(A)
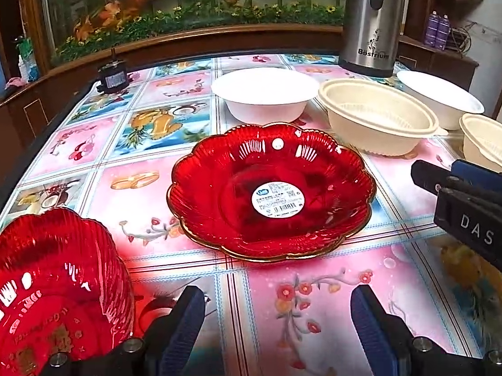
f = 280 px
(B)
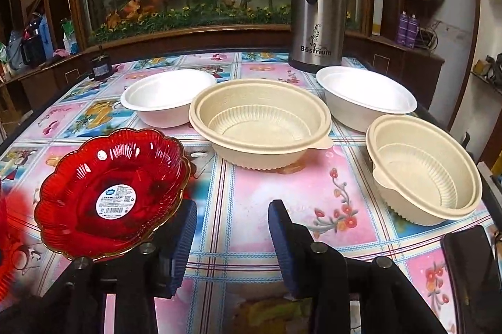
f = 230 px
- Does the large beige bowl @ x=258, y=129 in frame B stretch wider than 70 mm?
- yes
